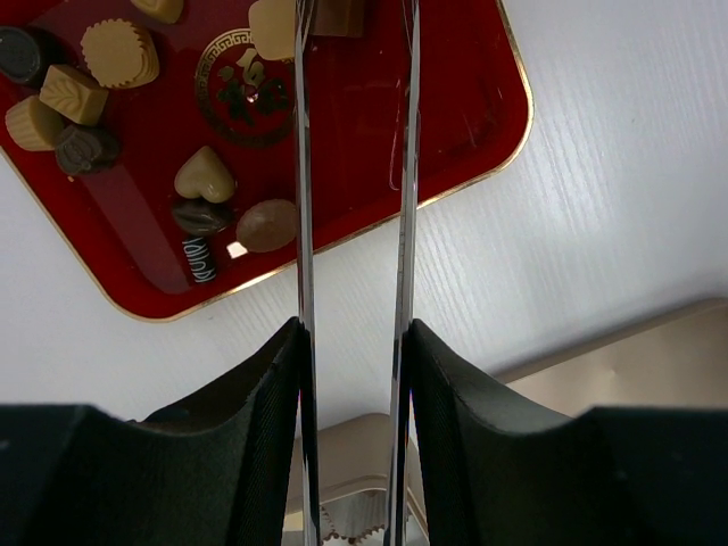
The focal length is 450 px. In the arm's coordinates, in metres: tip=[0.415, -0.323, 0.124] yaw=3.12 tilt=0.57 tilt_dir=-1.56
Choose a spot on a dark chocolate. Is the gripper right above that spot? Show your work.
Dark chocolate: pixel (29, 50)
Where the gripper would land: (361, 251)
Offset right in the image ~ -0.153 m
Offset up in the image ~ 0.100 m
Image right, in the arm's axes = (cos(yaw), sin(yaw)) = (cos(3.12), sin(3.12)) = (-1.000, 0.022)
Image up, in the arm's axes = (-sin(yaw), cos(yaw)) = (-0.022, -1.000)
Move = offset right * image right + offset up * image up = -0.153 * (-1.000, 0.022) + 0.100 * (-0.022, -1.000) = (0.151, -0.103) m
Target = tip + move = (0.415, -0.323) + (0.151, -0.103) = (0.566, -0.426) m
Length of the move = sqrt(0.151**2 + (-0.103)**2) = 0.183 m
Lined up (within 0.02 m)? 0.183 >= 0.02, so no
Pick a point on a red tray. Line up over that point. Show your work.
Red tray: pixel (112, 215)
Where the gripper would land: (361, 251)
Offset right in the image ~ -0.139 m
Offset up in the image ~ 0.020 m
Image right, in the arm's axes = (cos(yaw), sin(yaw)) = (cos(3.12), sin(3.12)) = (-1.000, 0.022)
Image up, in the arm's axes = (-sin(yaw), cos(yaw)) = (-0.022, -1.000)
Move = offset right * image right + offset up * image up = -0.139 * (-1.000, 0.022) + 0.020 * (-0.022, -1.000) = (0.139, -0.023) m
Target = tip + move = (0.415, -0.323) + (0.139, -0.023) = (0.554, -0.346) m
Length of the move = sqrt(0.139**2 + (-0.023)**2) = 0.141 m
Lined up to begin with (within 0.02 m)? 0.141 >= 0.02, so no
